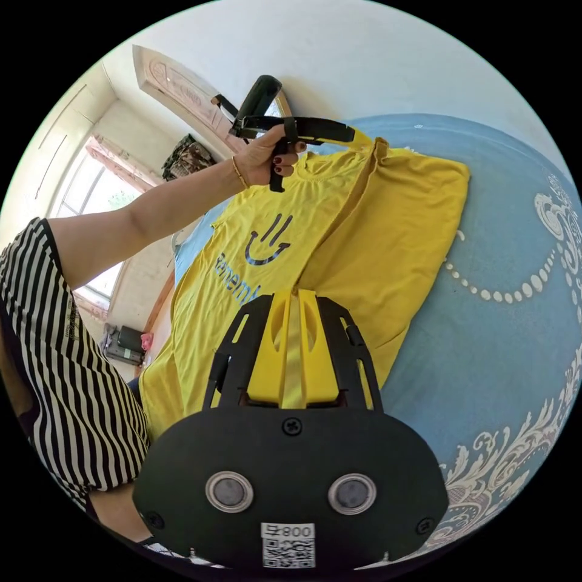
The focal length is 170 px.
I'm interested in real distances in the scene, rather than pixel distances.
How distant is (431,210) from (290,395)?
0.937ft

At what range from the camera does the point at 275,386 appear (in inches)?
2.42

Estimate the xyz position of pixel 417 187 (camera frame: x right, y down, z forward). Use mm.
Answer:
(179, -157, 173)

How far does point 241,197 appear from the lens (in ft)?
1.853

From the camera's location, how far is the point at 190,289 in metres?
0.483

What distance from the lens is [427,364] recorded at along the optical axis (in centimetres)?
11.7

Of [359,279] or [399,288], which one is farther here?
[359,279]

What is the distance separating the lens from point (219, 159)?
1.576 m

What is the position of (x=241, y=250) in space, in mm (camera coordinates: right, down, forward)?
(-122, -107, 378)

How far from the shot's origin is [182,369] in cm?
31.4

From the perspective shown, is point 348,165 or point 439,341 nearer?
point 439,341

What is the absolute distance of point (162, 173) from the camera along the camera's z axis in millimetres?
1406

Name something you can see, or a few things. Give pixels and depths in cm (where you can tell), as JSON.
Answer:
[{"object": "shirt", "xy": [388, 242], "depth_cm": 17.8}, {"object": "patterned sheet", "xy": [503, 339]}]

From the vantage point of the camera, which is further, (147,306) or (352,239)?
(147,306)

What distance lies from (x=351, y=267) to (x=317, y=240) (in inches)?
3.22

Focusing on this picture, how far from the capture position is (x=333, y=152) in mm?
356

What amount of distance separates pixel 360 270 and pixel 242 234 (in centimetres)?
33.5

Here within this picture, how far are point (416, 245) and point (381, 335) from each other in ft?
0.358
